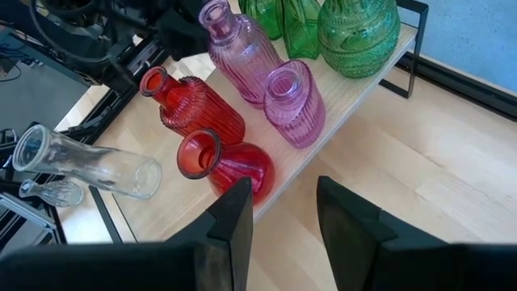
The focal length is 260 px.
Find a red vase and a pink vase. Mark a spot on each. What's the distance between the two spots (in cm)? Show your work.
Red vase: at (195, 109), depth ≈ 24.6 cm
Pink vase: at (293, 100), depth ≈ 22.6 cm
Difference in the image plane ≈ 9.0 cm
Depth difference = 24.6 − 22.6 = 2.0 cm
Total distance = √(difference in the image plane² + depth difference²) = √(9.0² + 2.0²) = 9.2 cm
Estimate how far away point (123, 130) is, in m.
0.65
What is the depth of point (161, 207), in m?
0.34
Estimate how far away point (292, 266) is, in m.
0.39
